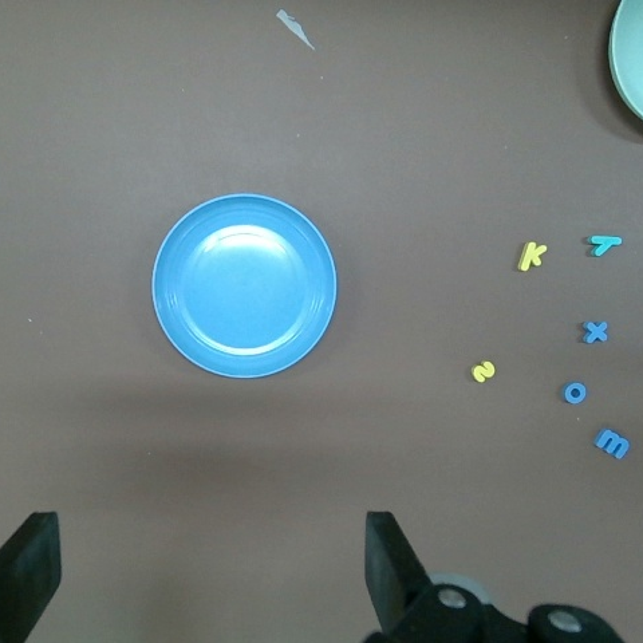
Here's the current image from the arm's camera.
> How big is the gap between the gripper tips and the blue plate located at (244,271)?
About 0.426 m.
